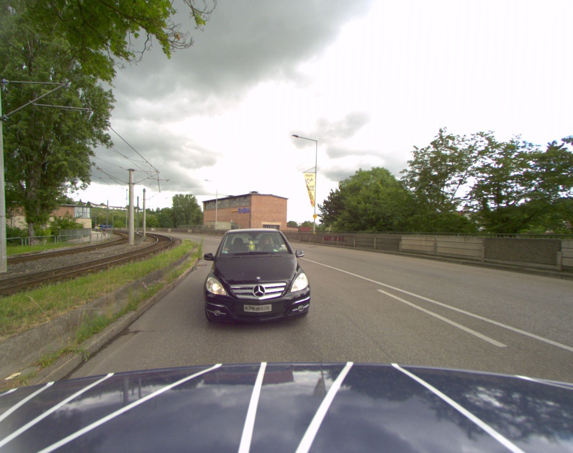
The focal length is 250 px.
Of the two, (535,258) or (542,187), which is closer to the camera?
(535,258)

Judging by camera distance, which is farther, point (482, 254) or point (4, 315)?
point (482, 254)

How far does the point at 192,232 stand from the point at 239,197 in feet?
43.2

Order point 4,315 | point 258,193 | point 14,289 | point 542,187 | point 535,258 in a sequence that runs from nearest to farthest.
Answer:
point 4,315
point 14,289
point 535,258
point 542,187
point 258,193

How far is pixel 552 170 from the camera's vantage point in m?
15.2

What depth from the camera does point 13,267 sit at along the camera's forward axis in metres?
9.58

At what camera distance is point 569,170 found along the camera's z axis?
535 inches

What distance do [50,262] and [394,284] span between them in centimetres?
1478

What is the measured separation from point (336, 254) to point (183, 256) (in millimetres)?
8847

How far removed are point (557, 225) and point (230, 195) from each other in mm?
63022

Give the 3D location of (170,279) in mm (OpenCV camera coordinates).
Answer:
(-3398, 1533, 7037)

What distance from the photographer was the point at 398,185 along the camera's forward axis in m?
21.6

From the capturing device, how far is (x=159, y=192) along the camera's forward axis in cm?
3602

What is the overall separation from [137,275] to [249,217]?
48.7 m

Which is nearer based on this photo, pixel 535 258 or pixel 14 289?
pixel 14 289

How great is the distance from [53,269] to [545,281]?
682 inches

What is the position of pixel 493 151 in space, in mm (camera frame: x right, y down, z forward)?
(12439, -4530, 16930)

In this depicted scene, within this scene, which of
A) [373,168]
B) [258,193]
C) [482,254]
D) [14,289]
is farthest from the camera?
[258,193]

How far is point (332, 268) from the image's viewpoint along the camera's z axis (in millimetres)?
10462

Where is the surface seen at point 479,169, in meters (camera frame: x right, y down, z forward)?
(12.75, -3.78, 18.53)

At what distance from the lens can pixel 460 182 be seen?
19205 mm

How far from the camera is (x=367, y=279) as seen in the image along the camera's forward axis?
8324 millimetres

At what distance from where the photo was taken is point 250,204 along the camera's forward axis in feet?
181
